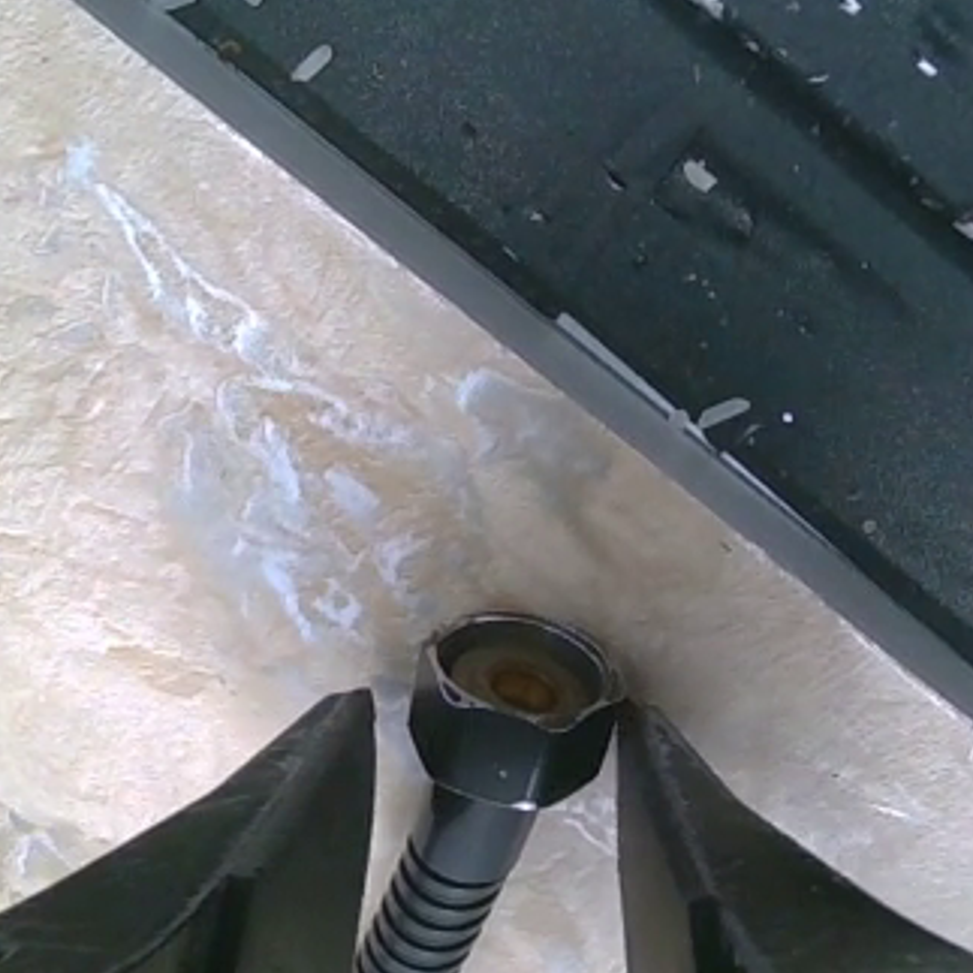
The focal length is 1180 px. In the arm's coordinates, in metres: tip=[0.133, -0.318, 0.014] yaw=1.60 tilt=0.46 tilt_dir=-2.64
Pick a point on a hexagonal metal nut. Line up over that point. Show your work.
Hexagonal metal nut: at (510, 715)
Going straight down, the gripper lands at: (493, 724)
Gap right in the picture ≈ 0.005 m
Gap up in the picture ≈ 0.011 m
Picture right, in the arm's axes = (cos(yaw), sin(yaw)) = (cos(1.60), sin(1.60)) = (-0.029, 1.000)
Picture up, in the arm's axes = (-sin(yaw), cos(yaw)) = (-1.000, -0.029)
Move = gap right * picture right + gap up * picture up = 0.005 * (-0.029, 1.000) + 0.011 * (-1.000, -0.029) = (-0.011, 0.005) m
Target = tip + move = (0.133, -0.318) + (-0.011, 0.005) = (0.122, -0.313) m
Length of the move = sqrt((-0.011)^2 + 0.005^2) = 0.012 m
Lined up already (within 0.02 m)? 0.012 < 0.02, so yes
